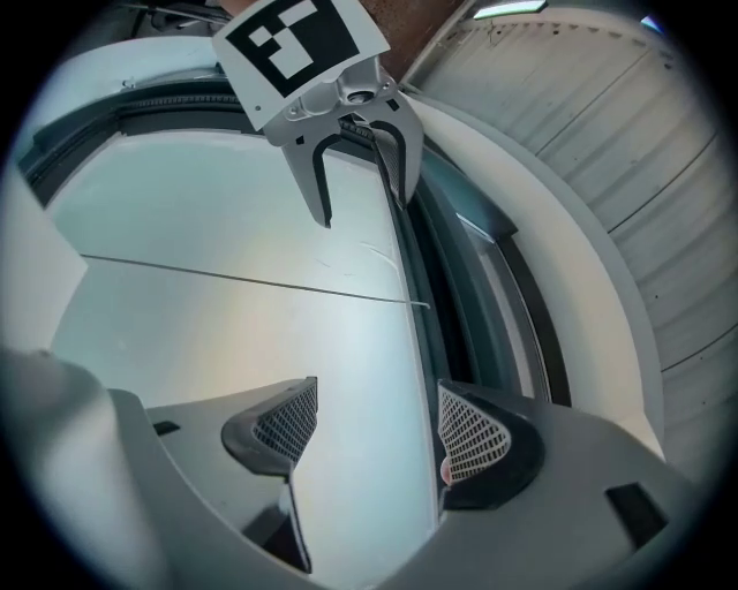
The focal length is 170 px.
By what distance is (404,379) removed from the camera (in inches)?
7.41

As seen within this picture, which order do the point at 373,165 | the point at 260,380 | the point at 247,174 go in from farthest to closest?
the point at 373,165 > the point at 247,174 > the point at 260,380

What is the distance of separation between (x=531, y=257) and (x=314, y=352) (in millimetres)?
911

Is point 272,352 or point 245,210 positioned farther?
point 245,210

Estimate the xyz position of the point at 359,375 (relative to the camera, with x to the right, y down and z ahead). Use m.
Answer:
(-0.013, 0.082, 0.168)

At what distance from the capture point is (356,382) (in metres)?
0.163

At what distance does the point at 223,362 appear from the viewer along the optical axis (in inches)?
4.49

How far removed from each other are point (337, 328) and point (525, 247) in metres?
0.901

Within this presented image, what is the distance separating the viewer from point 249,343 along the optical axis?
0.131 metres

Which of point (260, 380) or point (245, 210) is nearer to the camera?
point (260, 380)

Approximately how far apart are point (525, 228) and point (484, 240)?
23.4 cm

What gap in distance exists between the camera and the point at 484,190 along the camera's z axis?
815 mm

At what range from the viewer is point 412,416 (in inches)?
6.78

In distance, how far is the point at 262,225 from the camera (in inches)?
7.15

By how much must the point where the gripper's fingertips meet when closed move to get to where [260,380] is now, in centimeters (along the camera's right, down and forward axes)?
(-8.8, 2.0, 1.8)

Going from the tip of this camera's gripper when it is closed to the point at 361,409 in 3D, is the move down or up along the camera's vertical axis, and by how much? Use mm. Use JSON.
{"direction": "down", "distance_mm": 60}

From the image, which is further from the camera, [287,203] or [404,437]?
[287,203]

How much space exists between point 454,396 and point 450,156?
1585 mm

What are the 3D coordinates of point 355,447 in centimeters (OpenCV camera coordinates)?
(-1.5, 14.5, 13.3)

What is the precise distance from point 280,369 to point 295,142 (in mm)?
196

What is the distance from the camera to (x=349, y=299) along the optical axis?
20.1 centimetres

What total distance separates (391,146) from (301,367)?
23.6 cm

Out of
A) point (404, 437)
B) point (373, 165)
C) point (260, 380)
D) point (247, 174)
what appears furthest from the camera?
point (373, 165)

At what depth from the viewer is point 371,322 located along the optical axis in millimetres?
202

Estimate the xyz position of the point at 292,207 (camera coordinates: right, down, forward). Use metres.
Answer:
(-0.110, -0.120, 0.214)

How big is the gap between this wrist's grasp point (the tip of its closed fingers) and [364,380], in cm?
7.1

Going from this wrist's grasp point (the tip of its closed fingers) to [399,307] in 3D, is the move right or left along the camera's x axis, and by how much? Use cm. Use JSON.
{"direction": "right", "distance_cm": 4.4}
